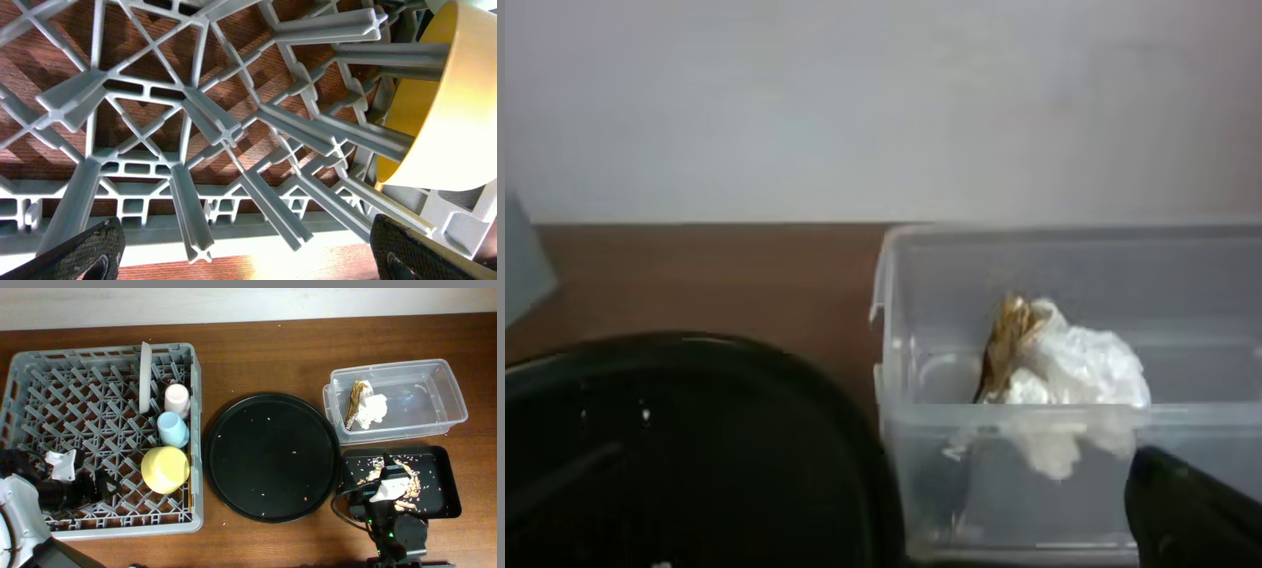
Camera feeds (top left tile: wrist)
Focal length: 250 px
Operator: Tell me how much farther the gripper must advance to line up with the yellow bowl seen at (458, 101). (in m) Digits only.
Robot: 0.041
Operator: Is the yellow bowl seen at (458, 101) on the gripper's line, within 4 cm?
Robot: No.
